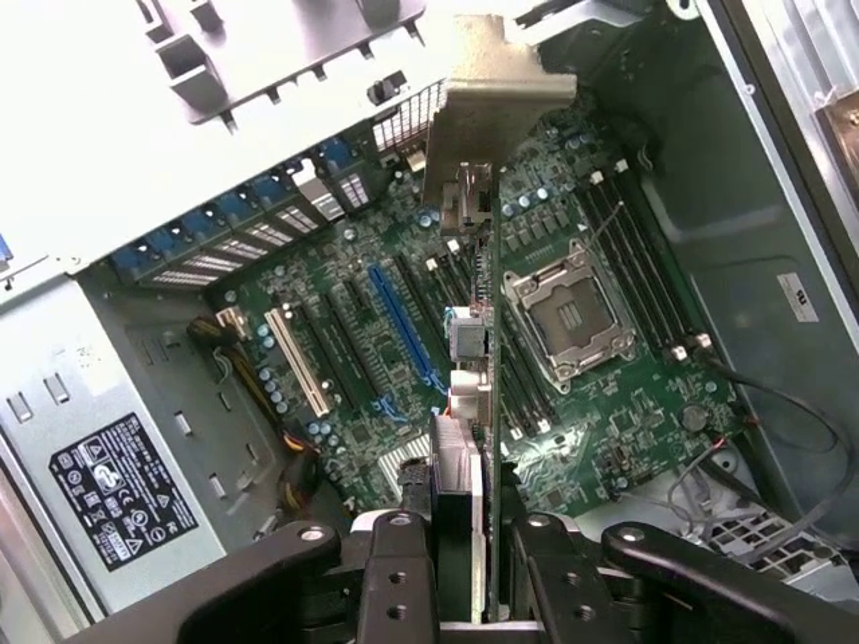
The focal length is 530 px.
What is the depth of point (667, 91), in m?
0.314
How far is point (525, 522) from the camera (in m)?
0.110
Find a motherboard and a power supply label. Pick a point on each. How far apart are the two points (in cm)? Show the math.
Motherboard: pixel (344, 314), depth ~ 39.7 cm
Power supply label: pixel (112, 475), depth ~ 25.4 cm
Gap across the image ~ 12.2 cm
Depth gap = 39.7 - 25.4 = 14.3 cm
Total distance = sqrt(gap across the image**2 + depth gap**2) = sqrt(12.2**2 + 14.3**2) = 18.8 cm
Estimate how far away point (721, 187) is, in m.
0.311
